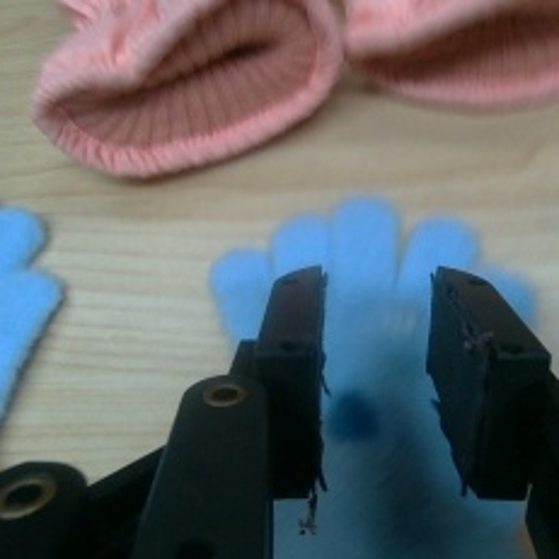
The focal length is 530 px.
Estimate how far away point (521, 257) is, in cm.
15.1
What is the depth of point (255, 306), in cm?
15.1
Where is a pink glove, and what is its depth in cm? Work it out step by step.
Location: (182, 78)
Edge pixels: (37, 88), (330, 88)
Size in pixels = 330 - 37 = 293 px
Actual size ≈ 8.9 cm
Depth = focal length * actual size / size in pixels = 530 * 8.9 / 293 = 16.1 cm
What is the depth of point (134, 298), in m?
0.16
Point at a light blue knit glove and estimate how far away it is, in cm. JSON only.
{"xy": [400, 528], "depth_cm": 10.9}
